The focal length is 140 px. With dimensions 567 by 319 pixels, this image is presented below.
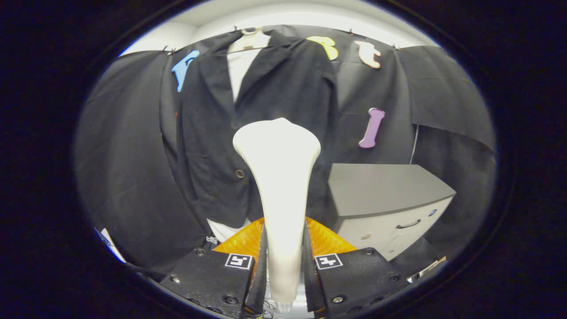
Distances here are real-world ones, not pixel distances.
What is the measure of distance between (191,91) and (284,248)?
1.365 feet

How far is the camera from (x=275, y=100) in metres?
0.28

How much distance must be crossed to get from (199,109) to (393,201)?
1.829 ft

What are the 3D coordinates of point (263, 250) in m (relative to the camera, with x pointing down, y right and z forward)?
(0.071, -0.017, 0.079)

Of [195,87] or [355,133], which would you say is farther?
[355,133]

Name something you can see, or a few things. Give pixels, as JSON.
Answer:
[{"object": "hanger", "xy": [249, 41]}]

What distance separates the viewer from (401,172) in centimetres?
42.7

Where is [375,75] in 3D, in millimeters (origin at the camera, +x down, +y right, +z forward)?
(-630, 565, 605)

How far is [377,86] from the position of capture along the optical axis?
64.2 cm

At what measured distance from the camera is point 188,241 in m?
0.73

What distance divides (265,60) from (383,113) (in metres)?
0.84

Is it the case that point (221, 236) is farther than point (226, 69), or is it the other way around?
point (221, 236)

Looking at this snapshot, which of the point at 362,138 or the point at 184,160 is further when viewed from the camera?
the point at 362,138

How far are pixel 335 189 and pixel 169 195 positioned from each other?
1.09 metres

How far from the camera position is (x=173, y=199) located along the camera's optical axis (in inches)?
30.30

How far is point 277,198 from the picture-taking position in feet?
0.38

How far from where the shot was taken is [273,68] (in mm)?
254

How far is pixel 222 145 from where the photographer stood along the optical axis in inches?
11.99
